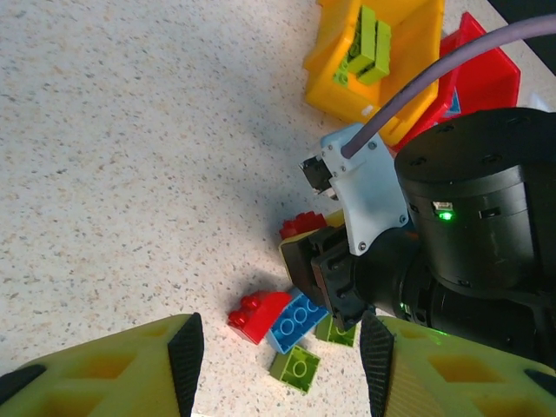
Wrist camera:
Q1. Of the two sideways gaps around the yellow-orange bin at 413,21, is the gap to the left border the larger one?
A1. yes

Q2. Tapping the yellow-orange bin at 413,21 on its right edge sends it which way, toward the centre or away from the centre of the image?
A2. toward the centre

